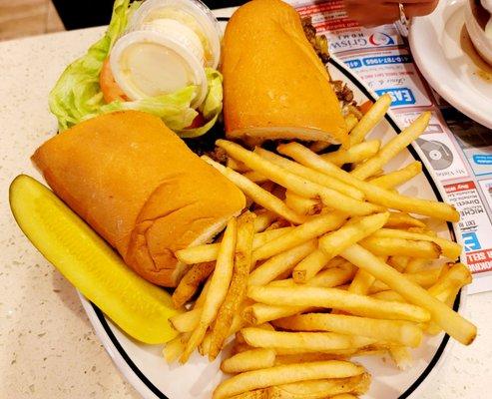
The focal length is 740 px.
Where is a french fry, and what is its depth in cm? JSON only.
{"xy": [371, 189], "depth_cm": 47.0}
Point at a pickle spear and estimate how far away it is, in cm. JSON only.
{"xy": [91, 262], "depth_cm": 44.9}
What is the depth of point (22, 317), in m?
0.499
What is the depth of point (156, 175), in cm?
45.9
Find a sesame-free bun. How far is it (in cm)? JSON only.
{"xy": [140, 189], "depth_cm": 45.5}
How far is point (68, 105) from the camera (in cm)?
54.1
